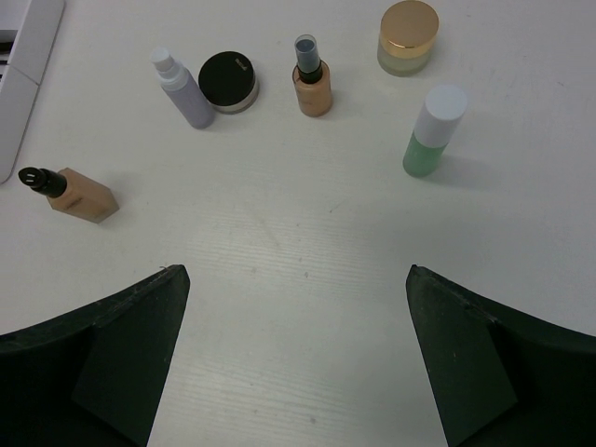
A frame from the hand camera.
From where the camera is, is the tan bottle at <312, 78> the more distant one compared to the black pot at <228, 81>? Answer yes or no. no
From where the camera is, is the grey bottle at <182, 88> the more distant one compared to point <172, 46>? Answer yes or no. no
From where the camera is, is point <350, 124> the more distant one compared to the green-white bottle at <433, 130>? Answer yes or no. yes
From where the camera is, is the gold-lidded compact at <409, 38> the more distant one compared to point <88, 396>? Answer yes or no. yes
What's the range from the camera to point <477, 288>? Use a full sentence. In camera coordinates, point <477, 288> has a depth of 33.5 cm.
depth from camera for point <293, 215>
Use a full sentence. Point <293, 215> is at a depth of 37.4 cm.
